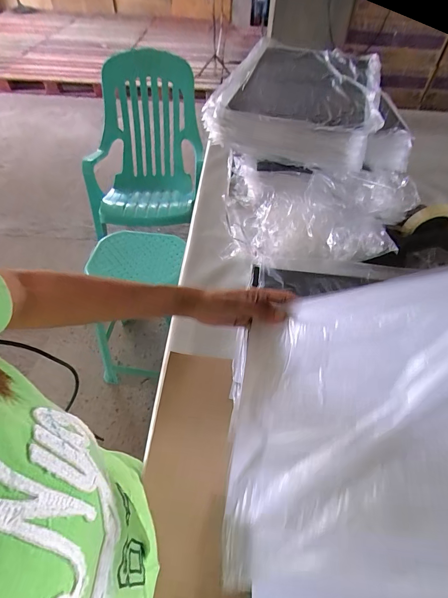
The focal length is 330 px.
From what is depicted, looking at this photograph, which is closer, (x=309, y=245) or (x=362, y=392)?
(x=362, y=392)

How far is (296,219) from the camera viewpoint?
63.3 cm

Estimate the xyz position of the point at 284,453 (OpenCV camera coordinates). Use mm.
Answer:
(58, 149, 313)

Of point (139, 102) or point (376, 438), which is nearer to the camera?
point (376, 438)

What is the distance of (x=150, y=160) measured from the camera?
215.2cm

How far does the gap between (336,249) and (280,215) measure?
0.128 metres

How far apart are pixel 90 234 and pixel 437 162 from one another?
2.061 m

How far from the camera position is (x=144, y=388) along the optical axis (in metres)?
1.465

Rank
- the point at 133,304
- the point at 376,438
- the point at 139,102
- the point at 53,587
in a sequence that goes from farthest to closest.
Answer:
the point at 139,102, the point at 133,304, the point at 376,438, the point at 53,587

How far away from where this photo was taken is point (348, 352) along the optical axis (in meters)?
0.357

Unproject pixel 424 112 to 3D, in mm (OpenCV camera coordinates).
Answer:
(928, -864, 1506)

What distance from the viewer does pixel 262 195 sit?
0.691 meters

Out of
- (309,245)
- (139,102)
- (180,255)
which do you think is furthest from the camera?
(139,102)

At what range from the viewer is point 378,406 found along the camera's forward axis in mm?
305

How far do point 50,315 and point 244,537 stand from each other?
0.313 metres

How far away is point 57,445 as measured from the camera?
0.192 m

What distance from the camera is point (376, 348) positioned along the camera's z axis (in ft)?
1.133

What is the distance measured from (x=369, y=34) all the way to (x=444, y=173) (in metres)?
0.809

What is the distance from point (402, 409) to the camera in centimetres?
29.4

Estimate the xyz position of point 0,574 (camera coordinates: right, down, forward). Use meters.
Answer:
(-0.104, 0.128, 0.151)

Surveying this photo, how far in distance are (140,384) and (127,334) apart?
0.849 ft

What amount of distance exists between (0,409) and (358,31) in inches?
71.06
